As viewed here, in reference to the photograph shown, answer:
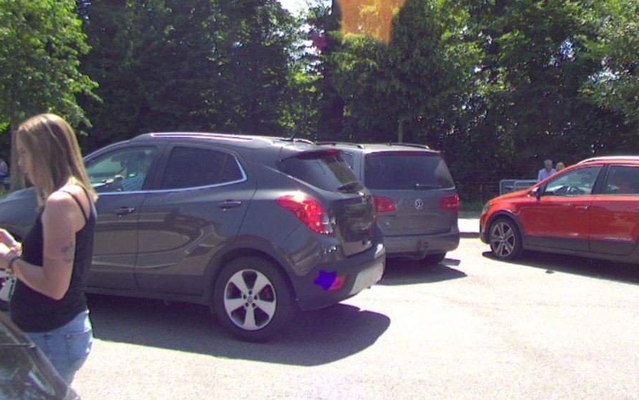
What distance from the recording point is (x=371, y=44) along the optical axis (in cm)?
1858

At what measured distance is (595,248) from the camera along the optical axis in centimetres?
915

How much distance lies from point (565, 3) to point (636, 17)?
549cm

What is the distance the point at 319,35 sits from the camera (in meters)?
25.9

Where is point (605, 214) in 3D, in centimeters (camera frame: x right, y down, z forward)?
(359, 16, 903)

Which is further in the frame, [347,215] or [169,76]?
[169,76]

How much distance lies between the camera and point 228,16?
25.8m

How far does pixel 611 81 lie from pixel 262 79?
13658 millimetres

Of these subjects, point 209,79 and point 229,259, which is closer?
point 229,259

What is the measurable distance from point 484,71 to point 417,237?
20982mm

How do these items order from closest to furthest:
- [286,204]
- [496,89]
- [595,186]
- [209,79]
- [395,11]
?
[286,204]
[595,186]
[395,11]
[496,89]
[209,79]

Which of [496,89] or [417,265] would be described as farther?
[496,89]

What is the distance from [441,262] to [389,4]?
34.4 feet

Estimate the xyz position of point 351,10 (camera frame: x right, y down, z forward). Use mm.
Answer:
(1125, -6359, 24659)

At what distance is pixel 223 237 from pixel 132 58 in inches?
851

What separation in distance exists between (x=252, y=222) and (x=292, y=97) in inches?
844

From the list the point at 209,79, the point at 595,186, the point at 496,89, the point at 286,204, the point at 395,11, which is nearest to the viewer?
the point at 286,204

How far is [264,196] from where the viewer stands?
228 inches

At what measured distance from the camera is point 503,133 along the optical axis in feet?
83.9

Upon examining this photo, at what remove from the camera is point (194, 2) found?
29.6 metres

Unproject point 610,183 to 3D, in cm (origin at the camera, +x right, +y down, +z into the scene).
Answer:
(362, -20, 893)

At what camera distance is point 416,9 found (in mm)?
17758

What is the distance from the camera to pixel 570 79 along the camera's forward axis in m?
23.8
